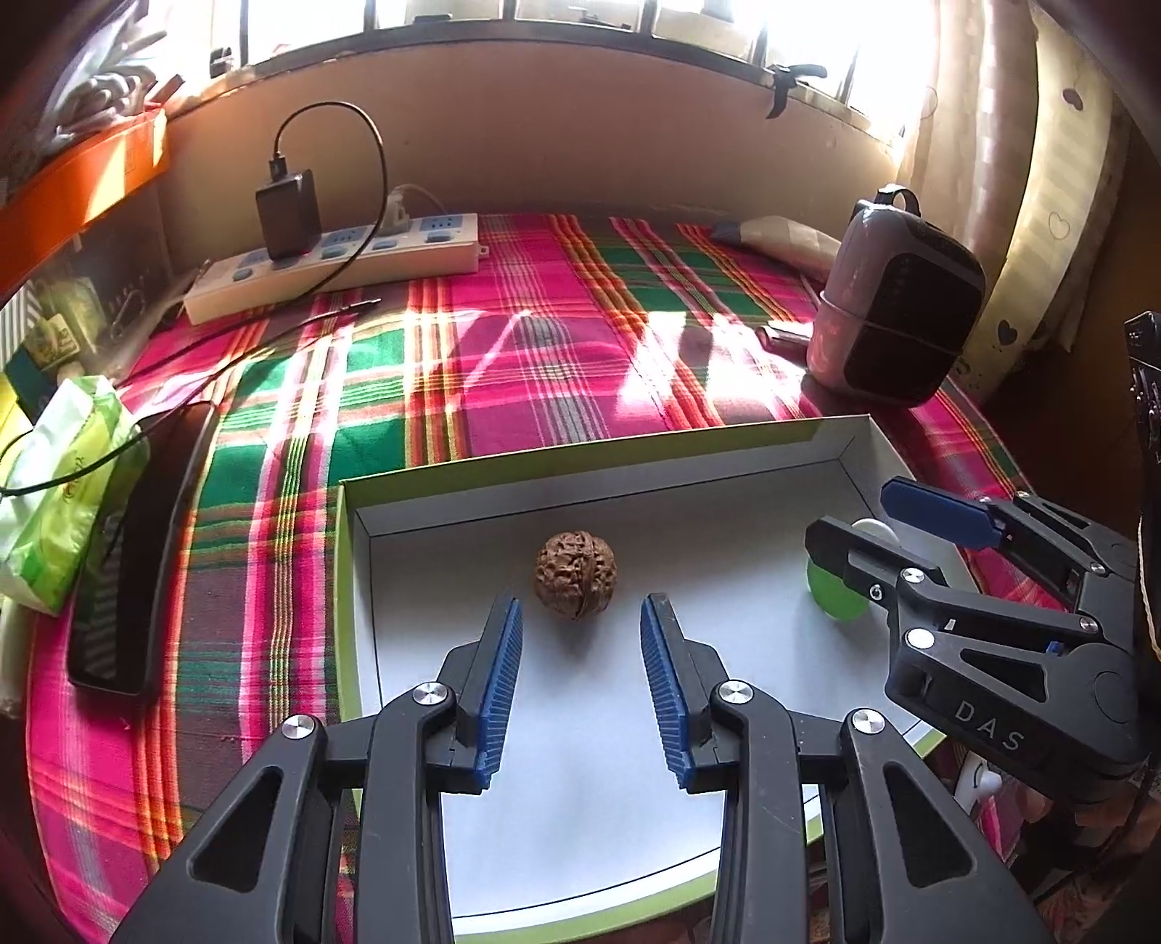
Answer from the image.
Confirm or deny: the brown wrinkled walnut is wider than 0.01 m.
yes
